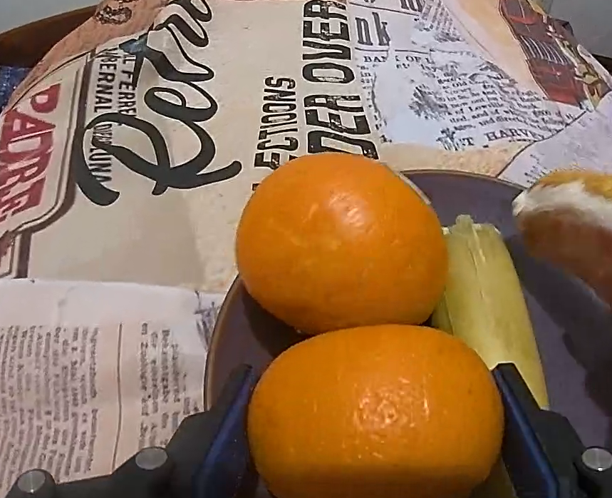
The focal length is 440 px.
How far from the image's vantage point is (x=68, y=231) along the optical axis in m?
0.179

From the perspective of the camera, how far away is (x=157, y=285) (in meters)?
0.166

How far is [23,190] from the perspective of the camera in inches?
7.86

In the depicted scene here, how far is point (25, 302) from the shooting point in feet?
0.494

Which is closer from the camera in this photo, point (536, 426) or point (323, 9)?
point (536, 426)

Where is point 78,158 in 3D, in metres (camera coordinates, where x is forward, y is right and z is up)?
(0.215, -0.127, 0.049)

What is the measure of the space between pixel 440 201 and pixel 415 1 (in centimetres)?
33.6

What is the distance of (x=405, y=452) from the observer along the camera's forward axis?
0.077 metres

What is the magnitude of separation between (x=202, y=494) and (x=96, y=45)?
0.455m

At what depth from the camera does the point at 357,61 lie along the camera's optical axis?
34.1 centimetres

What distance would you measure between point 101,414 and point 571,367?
0.589 ft

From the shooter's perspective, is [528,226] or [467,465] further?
[528,226]

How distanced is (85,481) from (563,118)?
352mm

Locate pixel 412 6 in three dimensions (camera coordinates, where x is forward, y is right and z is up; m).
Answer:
(0.401, 0.103, 0.256)

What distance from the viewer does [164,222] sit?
0.193 meters

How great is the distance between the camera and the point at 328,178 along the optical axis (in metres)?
0.118

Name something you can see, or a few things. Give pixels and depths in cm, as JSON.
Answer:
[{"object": "tablecloth", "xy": [162, 122], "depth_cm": 26.7}, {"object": "pale yellow-green stalk", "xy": [490, 293], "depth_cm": 13.5}, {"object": "dark plate", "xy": [611, 393], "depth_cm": 14.0}]

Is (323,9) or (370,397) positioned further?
(323,9)
